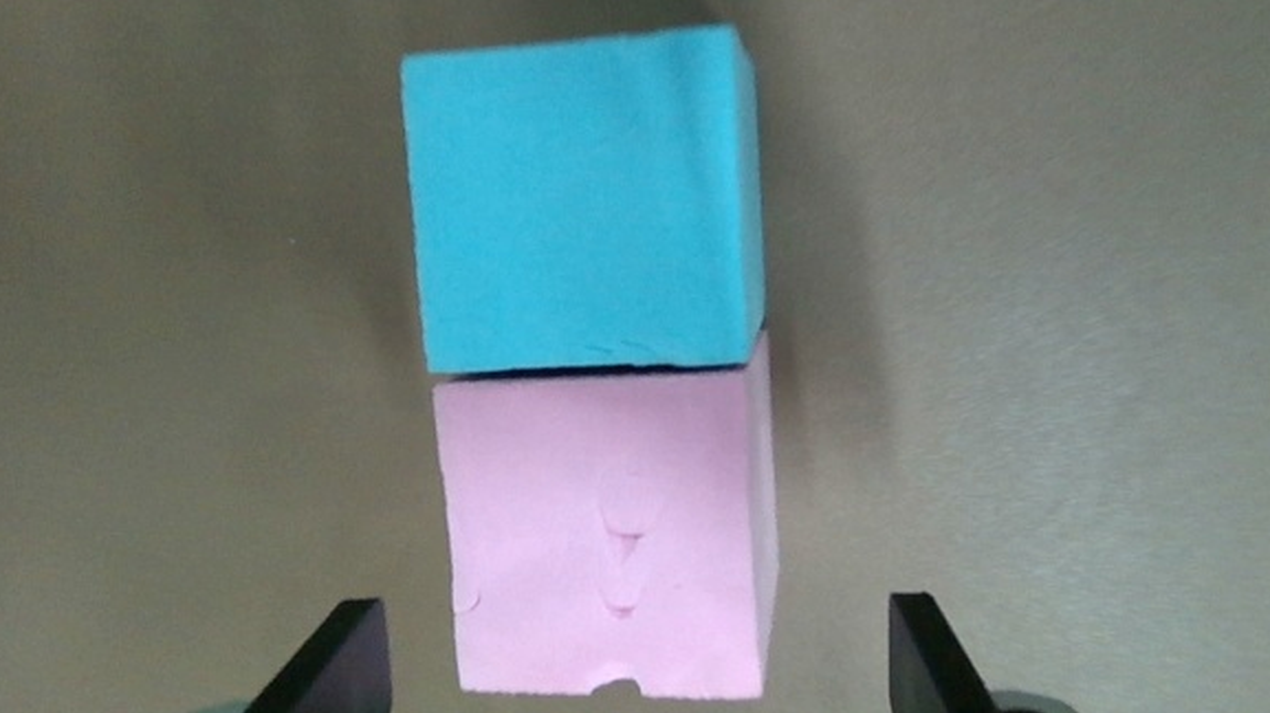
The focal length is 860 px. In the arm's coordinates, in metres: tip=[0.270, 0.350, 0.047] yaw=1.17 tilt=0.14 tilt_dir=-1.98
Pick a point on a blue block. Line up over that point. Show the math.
Blue block: at (586, 170)
Where the gripper would land: (639, 606)
Offset right in the image ≈ -0.007 m
Offset up in the image ≈ 0.083 m
Image right, in the arm's axes = (cos(yaw), sin(yaw)) = (cos(1.17), sin(1.17)) = (0.390, 0.921)
Image up, in the arm's axes = (-sin(yaw), cos(yaw)) = (-0.921, 0.390)
Move = offset right * image right + offset up * image up = -0.007 * (0.390, 0.921) + 0.083 * (-0.921, 0.390) = (-0.079, 0.026) m
Target = tip + move = (0.270, 0.350) + (-0.079, 0.026) = (0.191, 0.376) m
Length of the move = sqrt((-0.079)^2 + 0.026^2) = 0.083 m
Lined up to begin with (within 0.02 m)? 0.083 >= 0.02, so no
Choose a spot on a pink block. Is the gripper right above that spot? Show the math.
Pink block: at (610, 496)
Where the gripper would land: (639, 606)
Offset right in the image ≈ -0.004 m
Offset up in the image ≈ 0.023 m
Image right, in the arm's axes = (cos(yaw), sin(yaw)) = (cos(1.17), sin(1.17)) = (0.390, 0.921)
Image up, in the arm's axes = (-sin(yaw), cos(yaw)) = (-0.921, 0.390)
Move = offset right * image right + offset up * image up = -0.004 * (0.390, 0.921) + 0.023 * (-0.921, 0.390) = (-0.023, 0.005) m
Target = tip + move = (0.270, 0.350) + (-0.023, 0.005) = (0.247, 0.355) m
Length of the move = sqrt((-0.023)^2 + 0.005^2) = 0.024 m
Lined up (within 0.02 m)? 0.024 >= 0.02, so no
